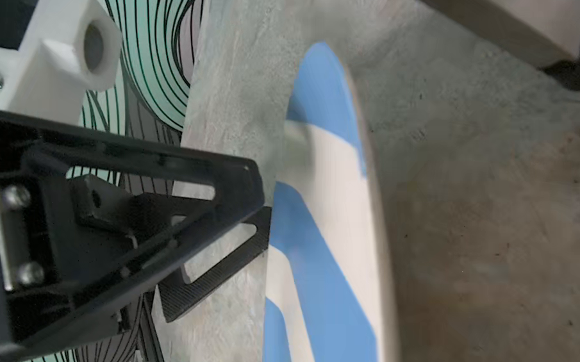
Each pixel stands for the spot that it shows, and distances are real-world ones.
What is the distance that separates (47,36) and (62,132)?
0.259 ft

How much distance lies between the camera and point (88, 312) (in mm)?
125

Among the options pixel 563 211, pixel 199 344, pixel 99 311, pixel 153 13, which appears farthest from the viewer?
pixel 153 13

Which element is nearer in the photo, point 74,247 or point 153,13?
point 74,247

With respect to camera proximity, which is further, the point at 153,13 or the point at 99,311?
the point at 153,13

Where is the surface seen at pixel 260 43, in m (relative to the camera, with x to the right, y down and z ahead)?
(-0.017, -0.085, 0.307)

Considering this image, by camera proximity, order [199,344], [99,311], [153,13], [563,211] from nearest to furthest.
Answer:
[563,211] < [99,311] < [199,344] < [153,13]

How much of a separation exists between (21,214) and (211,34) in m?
0.33

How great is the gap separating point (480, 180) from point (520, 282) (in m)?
0.03

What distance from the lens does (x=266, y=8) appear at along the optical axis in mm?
306

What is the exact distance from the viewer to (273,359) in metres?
0.18

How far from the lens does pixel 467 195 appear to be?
0.13 m

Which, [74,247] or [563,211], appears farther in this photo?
[74,247]

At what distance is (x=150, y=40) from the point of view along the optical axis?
0.51 m

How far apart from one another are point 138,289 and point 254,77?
20.1cm

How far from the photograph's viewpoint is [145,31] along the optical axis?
1.672 ft

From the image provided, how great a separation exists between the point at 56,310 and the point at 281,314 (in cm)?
8.0

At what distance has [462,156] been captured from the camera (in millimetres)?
132

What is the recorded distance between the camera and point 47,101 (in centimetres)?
20.1

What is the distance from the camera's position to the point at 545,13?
86 mm

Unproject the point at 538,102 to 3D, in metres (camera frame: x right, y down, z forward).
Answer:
(0.067, -0.020, 0.111)

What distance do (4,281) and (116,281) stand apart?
2.6cm

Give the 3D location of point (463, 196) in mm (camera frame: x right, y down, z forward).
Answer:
(55, 5, 129)
